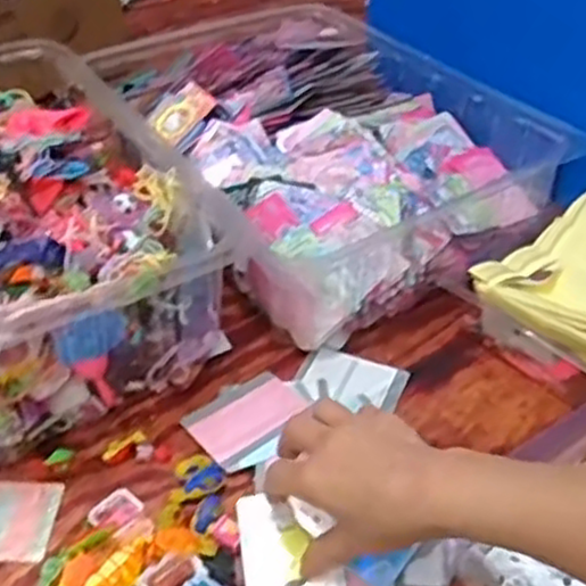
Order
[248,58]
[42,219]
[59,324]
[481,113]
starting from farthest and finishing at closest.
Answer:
[248,58] > [481,113] > [42,219] > [59,324]

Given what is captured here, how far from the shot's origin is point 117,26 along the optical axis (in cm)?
109.6

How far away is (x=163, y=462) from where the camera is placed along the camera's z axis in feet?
2.028

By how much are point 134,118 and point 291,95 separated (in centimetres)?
17.7

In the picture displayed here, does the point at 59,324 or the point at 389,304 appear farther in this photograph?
the point at 389,304

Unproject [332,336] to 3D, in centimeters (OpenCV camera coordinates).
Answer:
(3.4, 3.6, 69.8)

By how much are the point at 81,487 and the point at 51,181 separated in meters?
0.238

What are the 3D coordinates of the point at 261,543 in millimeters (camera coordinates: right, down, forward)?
(-21, 167, 559)

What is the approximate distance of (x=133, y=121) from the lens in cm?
73.4

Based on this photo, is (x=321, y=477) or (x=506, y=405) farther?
(x=506, y=405)

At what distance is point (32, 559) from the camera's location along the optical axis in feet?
1.845

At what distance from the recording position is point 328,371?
689mm

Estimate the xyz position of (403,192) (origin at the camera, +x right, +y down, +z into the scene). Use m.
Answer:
(0.099, -0.090, 0.719)

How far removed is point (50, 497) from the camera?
0.596 meters

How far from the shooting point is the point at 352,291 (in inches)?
26.77

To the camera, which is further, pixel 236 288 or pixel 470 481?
pixel 236 288

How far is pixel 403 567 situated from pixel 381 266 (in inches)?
9.65

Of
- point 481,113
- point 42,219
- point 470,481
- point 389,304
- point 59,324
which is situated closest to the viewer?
point 470,481

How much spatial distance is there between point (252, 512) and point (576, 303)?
11.95 inches

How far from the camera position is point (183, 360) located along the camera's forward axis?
2.171 feet

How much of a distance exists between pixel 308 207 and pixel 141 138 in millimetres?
163

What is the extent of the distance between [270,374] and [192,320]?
8.6 cm

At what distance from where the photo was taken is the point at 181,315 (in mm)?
630
